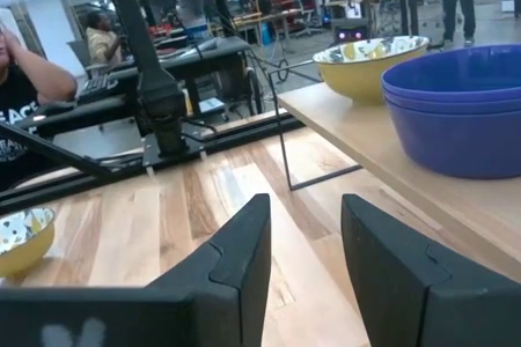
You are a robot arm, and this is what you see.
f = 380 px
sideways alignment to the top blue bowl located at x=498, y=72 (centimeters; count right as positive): 16
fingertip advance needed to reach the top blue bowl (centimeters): 18
